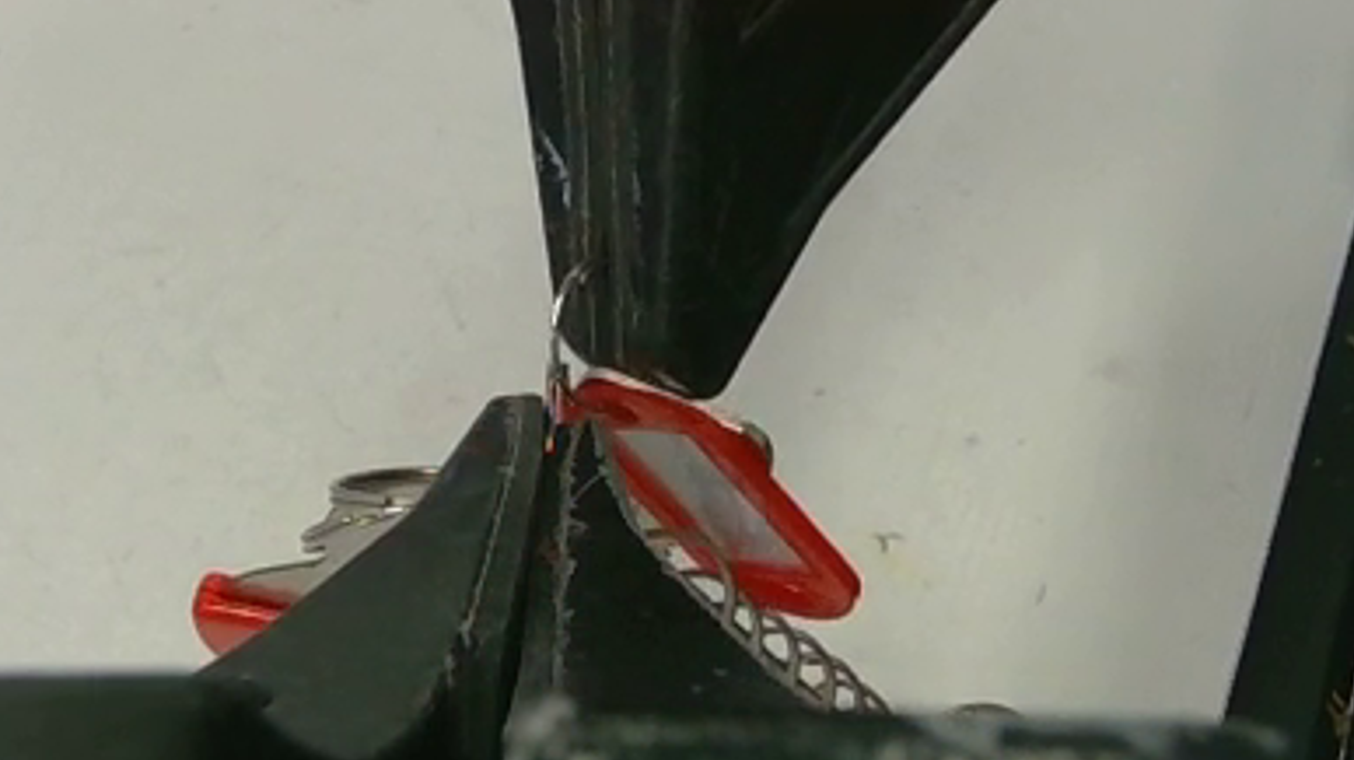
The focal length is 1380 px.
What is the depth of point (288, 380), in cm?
54.1
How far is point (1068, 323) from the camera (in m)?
0.477
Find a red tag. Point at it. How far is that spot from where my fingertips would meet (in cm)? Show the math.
Where the fingertips would meet: pixel (544, 440), depth ≈ 14.9 cm
Red tag: pixel (694, 467), depth ≈ 15.3 cm
Ahead = object depth - fingertip depth = 15.3 - 14.9 = 0.4 cm
Right of the fingertips ≈ 1.6 cm
Down from the fingertips ≈ 0.3 cm
Distance = sqrt(ahead^2 + right^2 + down^2) = sqrt(0.4^2 + 1.6^2 + 0.3^2) = 1.7 cm
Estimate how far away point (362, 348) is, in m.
0.543
